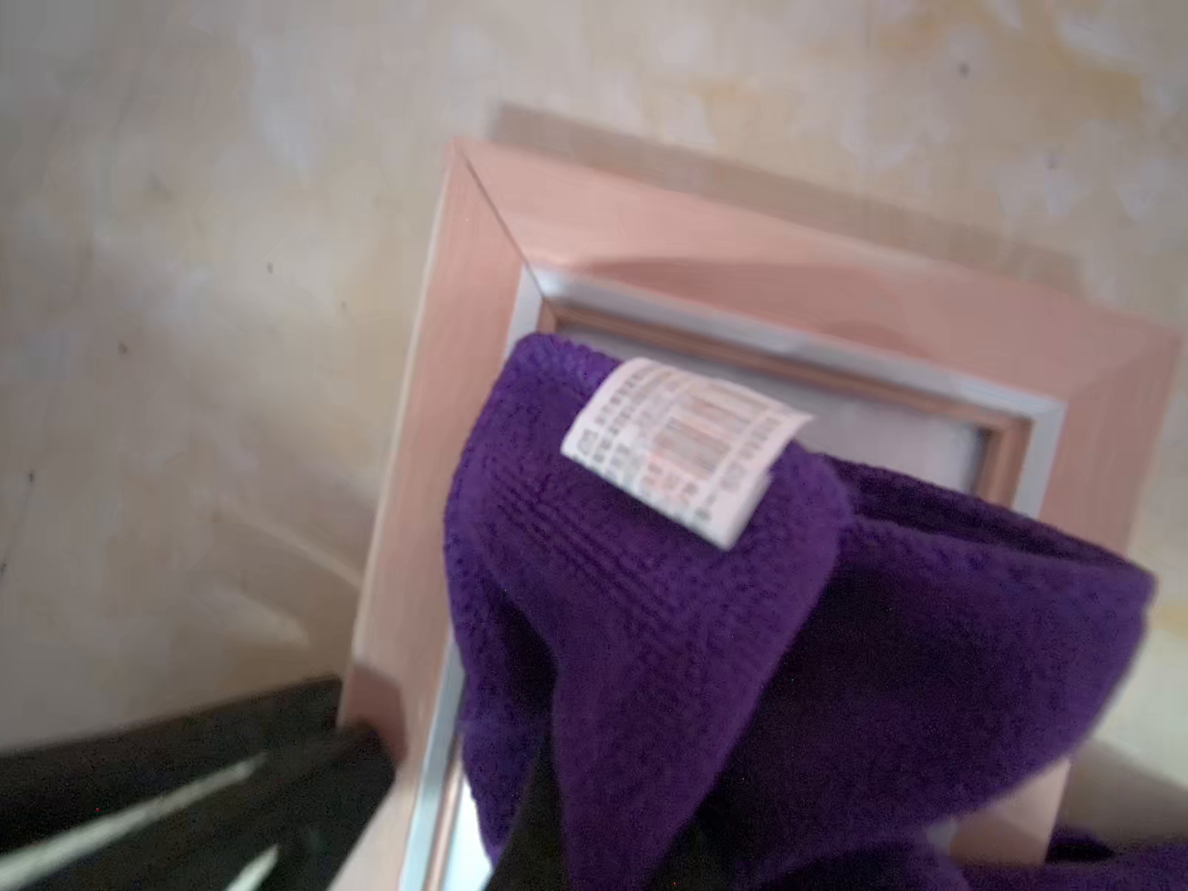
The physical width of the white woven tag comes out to 1.0 in.
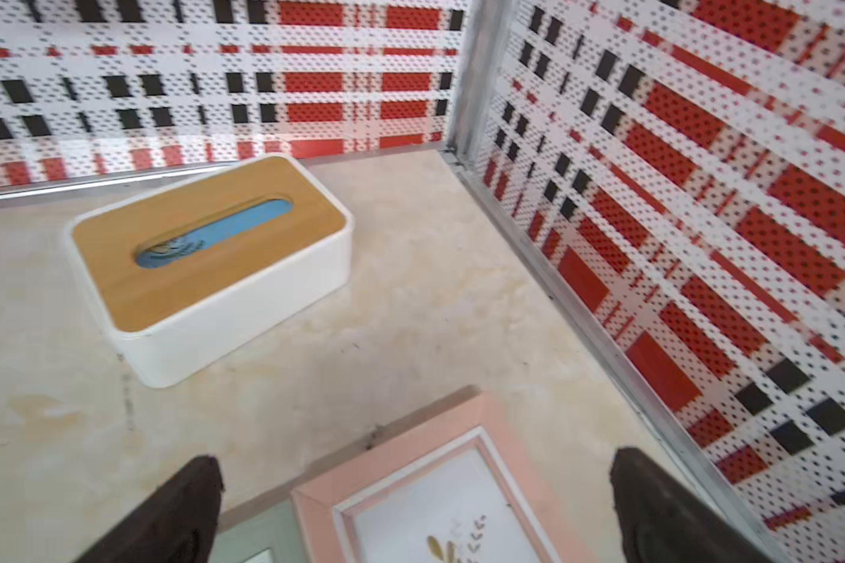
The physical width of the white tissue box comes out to 7.5 in.
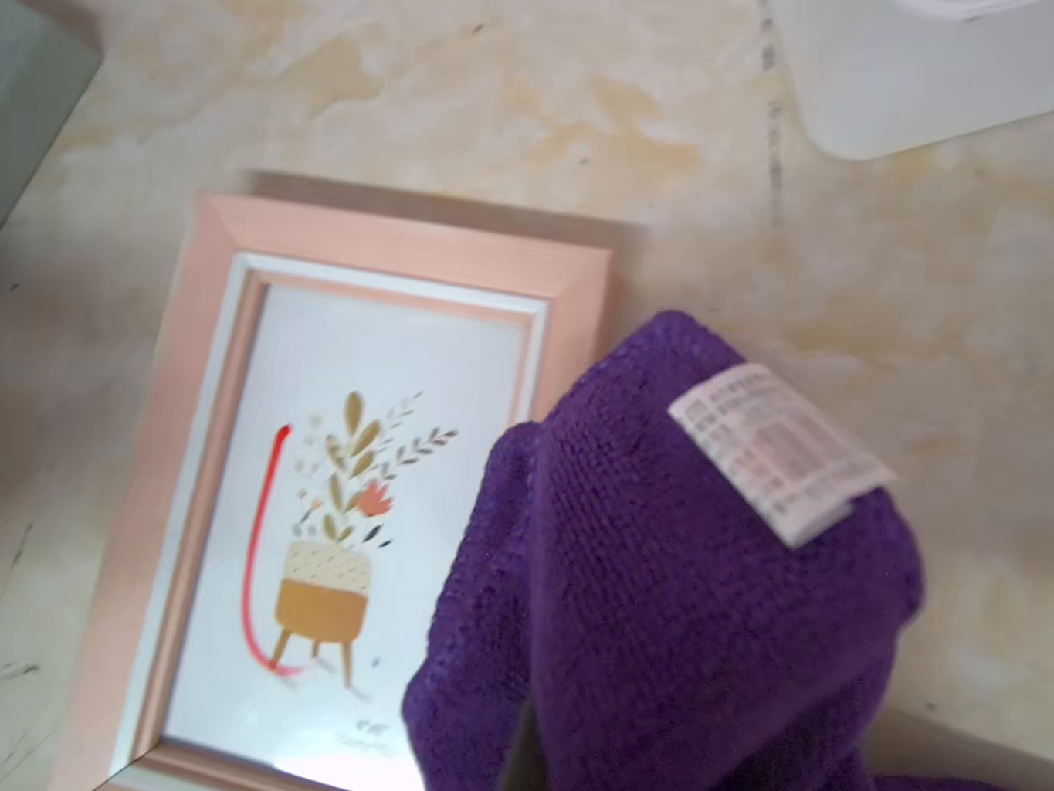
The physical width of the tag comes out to 1.0 in.
